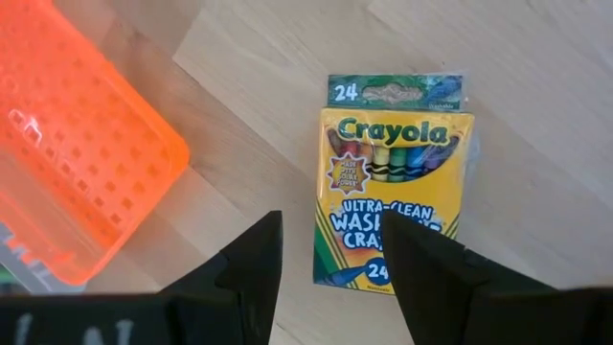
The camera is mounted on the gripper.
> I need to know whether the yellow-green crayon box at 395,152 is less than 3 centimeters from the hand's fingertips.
no
